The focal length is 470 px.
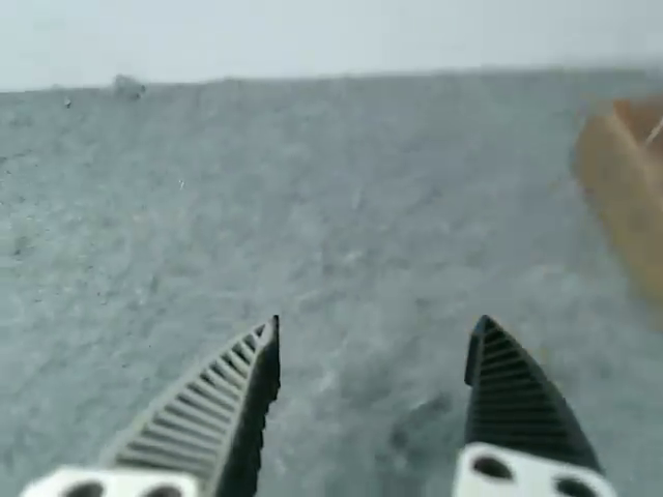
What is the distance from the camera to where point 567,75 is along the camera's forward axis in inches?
14.19

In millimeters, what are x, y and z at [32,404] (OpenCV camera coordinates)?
(-134, 69, 211)

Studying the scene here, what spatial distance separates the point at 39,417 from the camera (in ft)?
0.678

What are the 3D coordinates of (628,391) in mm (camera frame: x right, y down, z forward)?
(129, 60, 202)

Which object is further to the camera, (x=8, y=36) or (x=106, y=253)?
(x=8, y=36)

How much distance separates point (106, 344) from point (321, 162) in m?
0.165

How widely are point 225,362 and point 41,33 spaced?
42.6cm

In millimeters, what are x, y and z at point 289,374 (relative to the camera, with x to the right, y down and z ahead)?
(-18, 55, 211)

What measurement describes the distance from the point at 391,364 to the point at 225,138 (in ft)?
0.653

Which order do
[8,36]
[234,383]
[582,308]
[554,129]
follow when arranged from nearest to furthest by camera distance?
[234,383] → [582,308] → [554,129] → [8,36]

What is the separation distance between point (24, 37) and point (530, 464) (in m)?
0.494

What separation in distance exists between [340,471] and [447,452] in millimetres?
43

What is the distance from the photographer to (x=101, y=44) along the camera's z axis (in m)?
0.398

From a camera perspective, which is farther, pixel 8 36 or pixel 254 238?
pixel 8 36

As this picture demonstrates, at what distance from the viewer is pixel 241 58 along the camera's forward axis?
1.278 feet

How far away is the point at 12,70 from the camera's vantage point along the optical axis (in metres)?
0.421

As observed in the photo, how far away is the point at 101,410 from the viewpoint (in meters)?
0.208

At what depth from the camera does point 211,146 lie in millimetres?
318

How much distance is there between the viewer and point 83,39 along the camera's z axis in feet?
1.306

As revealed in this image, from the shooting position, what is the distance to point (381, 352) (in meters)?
0.216

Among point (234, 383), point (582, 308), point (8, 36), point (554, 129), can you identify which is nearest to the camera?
point (234, 383)

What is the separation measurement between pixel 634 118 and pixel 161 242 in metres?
0.290

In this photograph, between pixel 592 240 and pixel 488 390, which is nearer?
pixel 488 390
